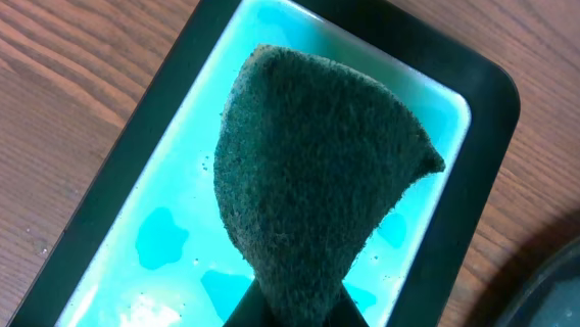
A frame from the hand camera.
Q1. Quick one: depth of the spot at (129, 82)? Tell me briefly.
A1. The z-distance from the camera to the spot at (129, 82) is 20.3 cm.

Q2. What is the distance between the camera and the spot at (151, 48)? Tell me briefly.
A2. From where the picture was taken, the spot at (151, 48) is about 20.7 cm away.

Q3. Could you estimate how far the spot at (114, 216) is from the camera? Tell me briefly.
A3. The spot at (114, 216) has a depth from the camera of 18.9 cm.

